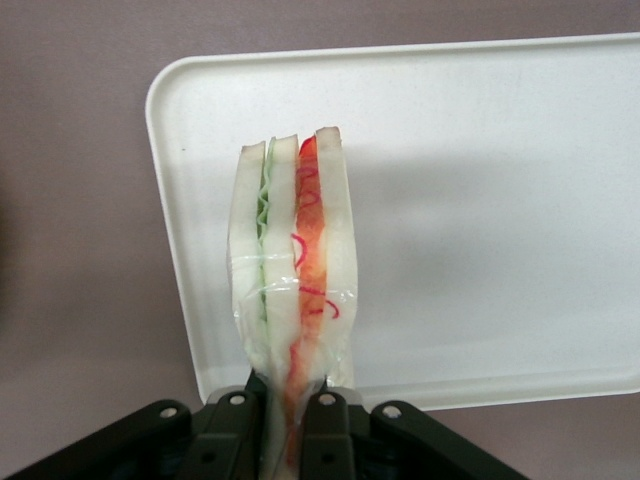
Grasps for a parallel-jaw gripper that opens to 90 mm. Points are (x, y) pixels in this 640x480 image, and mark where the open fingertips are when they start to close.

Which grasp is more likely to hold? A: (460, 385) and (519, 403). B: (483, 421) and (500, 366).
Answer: B

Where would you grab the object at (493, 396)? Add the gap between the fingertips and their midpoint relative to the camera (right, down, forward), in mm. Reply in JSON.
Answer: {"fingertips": [[493, 408], [497, 379]], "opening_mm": 29, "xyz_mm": [143, 124, 320]}

